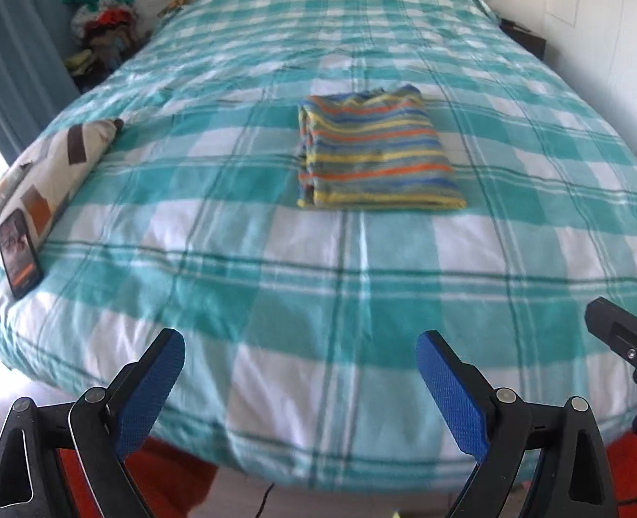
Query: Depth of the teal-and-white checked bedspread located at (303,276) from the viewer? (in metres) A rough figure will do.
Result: ~0.28 metres
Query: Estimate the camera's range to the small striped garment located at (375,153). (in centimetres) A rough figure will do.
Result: ~35 centimetres
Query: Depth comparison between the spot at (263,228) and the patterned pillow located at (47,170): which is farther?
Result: the patterned pillow located at (47,170)
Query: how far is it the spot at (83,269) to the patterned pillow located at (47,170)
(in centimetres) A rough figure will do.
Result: ~27 centimetres
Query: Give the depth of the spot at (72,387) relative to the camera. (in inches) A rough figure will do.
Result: ~9 inches
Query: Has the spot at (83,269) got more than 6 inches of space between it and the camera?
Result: yes
